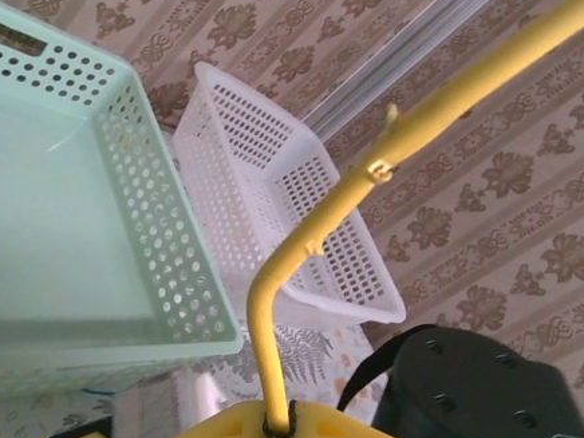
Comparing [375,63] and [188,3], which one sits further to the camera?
[375,63]

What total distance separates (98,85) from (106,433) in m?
0.434

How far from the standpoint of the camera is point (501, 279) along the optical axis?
0.739 meters

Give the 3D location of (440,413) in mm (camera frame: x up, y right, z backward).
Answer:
(-64, 49, -171)

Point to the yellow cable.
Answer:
(426,118)

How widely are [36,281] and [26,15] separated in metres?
0.246

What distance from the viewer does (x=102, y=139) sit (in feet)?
1.842

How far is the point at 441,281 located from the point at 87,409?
0.559 metres

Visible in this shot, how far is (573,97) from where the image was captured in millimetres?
714

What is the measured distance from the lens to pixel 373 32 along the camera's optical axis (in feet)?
2.620

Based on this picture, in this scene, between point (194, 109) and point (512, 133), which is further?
point (512, 133)

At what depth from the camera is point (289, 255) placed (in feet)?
0.233

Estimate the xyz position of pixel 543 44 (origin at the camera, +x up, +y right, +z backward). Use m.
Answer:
(0.019, 0.027, -0.059)

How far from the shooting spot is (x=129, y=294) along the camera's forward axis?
0.466 m

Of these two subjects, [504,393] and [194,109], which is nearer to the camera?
[504,393]

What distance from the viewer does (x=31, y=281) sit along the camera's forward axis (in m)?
0.395

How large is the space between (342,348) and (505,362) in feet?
1.705

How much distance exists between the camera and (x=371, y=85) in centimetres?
86.4
